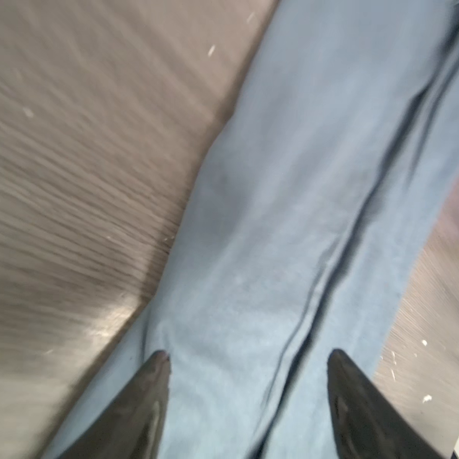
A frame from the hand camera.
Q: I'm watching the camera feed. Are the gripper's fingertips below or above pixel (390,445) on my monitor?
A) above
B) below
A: A
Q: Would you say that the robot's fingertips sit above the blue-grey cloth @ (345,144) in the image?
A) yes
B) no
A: B
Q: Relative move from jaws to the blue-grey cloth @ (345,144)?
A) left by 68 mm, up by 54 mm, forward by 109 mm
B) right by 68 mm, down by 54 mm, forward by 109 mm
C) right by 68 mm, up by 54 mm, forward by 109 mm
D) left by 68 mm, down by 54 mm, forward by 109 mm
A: C
